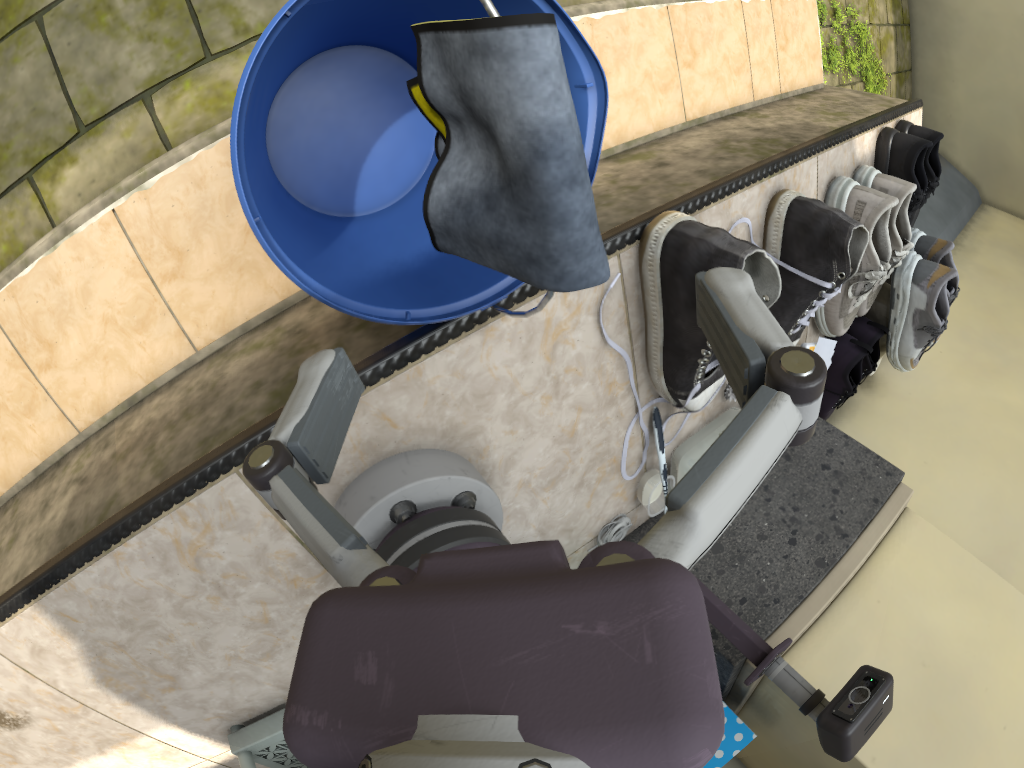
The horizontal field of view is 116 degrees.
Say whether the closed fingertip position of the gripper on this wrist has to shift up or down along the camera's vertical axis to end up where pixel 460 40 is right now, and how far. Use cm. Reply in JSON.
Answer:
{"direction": "up", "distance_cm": 14.0}

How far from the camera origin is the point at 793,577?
60.9 centimetres

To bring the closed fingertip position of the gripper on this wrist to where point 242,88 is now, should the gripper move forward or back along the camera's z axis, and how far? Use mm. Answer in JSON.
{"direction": "forward", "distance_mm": 102}

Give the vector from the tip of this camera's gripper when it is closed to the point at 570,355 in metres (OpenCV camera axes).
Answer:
(0.058, -0.015, 0.378)

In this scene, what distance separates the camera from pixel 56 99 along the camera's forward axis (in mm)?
415

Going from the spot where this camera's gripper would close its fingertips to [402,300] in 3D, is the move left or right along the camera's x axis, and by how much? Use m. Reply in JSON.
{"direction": "left", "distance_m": 0.087}

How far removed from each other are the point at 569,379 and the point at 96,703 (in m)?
0.701

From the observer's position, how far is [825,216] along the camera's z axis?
0.505 m

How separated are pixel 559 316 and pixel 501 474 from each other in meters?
0.180

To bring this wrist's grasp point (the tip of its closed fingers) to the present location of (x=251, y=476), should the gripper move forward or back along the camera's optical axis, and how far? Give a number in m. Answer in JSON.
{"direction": "back", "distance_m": 0.030}

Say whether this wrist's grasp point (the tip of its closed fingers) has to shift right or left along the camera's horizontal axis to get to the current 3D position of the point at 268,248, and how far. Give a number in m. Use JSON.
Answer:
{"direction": "left", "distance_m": 0.155}

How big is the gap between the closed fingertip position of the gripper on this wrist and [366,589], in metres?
0.080

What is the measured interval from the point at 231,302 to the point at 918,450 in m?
1.251

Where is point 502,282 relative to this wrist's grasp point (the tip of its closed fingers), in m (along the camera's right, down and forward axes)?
(-0.009, -0.069, 0.277)

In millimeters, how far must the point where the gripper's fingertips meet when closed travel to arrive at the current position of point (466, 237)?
168

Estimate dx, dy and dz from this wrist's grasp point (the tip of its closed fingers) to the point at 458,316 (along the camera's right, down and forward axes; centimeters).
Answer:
(-4.2, -3.8, 25.5)

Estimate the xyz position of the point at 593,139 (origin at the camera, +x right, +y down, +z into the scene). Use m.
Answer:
(0.067, -0.202, 0.382)

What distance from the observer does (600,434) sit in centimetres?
59.2

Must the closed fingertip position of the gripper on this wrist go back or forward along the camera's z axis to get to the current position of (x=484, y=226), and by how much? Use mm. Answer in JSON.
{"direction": "forward", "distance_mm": 132}

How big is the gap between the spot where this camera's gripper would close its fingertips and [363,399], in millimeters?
307
